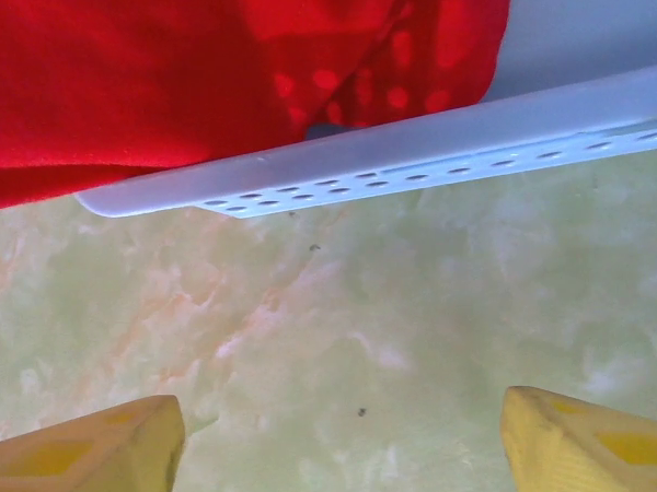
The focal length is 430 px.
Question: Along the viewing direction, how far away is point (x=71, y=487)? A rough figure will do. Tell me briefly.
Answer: Roughly 6 cm from the viewpoint.

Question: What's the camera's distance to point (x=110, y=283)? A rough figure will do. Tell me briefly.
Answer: It's 22 cm away.

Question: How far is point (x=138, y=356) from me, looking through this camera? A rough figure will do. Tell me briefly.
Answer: 21 cm or so.

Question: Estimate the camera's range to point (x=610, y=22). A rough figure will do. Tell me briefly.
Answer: Close to 16 cm.

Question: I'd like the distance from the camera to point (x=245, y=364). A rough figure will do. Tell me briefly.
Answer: Looks like 19 cm.

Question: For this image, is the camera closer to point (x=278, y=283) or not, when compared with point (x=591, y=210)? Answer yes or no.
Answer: no

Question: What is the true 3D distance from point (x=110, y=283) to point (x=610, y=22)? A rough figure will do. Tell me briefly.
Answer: Somewhere around 25 cm.

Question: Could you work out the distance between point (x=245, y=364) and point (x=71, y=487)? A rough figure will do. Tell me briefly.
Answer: Estimated: 13 cm.

